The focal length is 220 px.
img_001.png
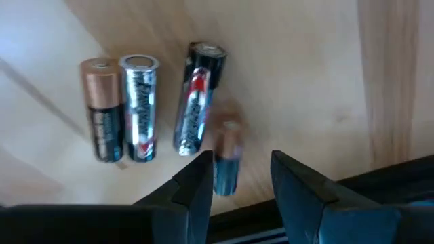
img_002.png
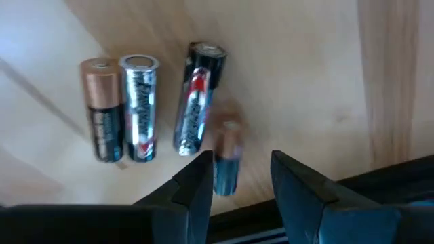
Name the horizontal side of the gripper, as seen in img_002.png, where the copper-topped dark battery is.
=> left
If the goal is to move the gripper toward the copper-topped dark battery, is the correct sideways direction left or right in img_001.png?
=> left
